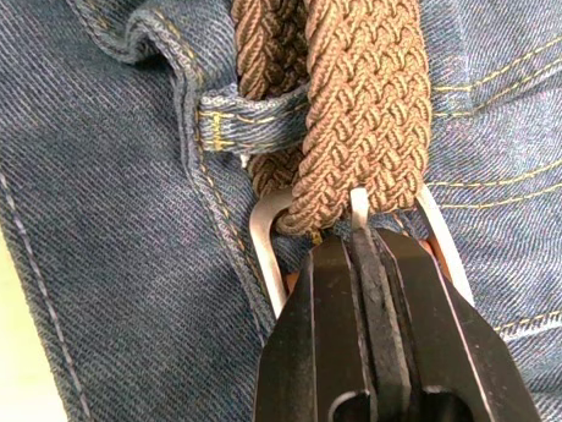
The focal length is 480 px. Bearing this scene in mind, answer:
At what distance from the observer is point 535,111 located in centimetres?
12.5

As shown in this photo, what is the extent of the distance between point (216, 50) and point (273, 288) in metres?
0.05

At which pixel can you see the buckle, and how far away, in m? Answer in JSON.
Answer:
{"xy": [359, 202], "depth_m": 0.089}

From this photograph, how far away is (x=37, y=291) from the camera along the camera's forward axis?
93 millimetres

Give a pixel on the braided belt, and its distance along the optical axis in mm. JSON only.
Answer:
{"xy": [354, 70], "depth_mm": 83}

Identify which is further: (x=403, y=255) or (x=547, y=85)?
(x=547, y=85)

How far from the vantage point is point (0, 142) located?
98 millimetres

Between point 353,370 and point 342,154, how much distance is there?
40mm

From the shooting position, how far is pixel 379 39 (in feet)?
0.27

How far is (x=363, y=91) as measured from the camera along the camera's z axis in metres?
0.08

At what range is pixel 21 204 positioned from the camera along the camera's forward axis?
0.10 m

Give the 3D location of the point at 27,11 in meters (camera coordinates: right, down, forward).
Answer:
(-0.052, -0.041, 0.102)

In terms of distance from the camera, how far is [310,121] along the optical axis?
0.279ft

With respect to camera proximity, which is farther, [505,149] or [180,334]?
[505,149]

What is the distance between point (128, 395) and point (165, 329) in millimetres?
14

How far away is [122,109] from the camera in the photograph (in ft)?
0.34

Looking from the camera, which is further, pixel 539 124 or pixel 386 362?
pixel 539 124

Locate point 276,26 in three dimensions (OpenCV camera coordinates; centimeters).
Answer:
(-0.1, -3.4, 8.9)
